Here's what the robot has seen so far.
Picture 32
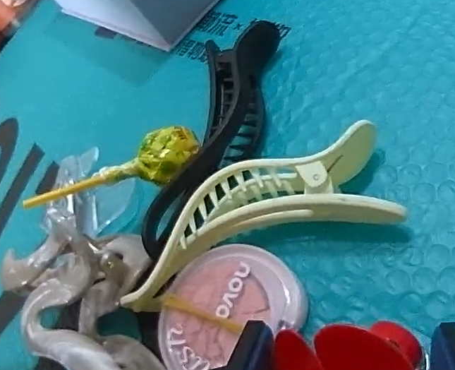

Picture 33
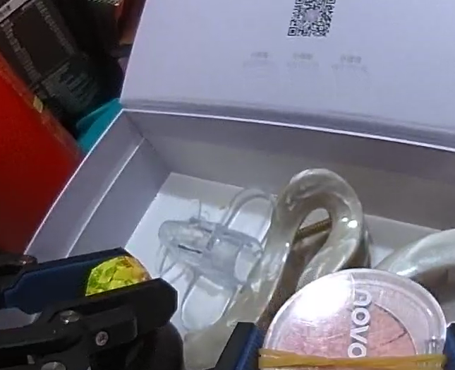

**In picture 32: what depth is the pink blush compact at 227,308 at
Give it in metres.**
Estimated at 0.14 meters.

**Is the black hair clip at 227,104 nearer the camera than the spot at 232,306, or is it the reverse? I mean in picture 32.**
It looks like the spot at 232,306 is nearer.

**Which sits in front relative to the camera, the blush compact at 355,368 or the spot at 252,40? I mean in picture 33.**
That would be the blush compact at 355,368.

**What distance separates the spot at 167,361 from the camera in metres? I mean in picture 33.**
The depth is 0.18 meters.

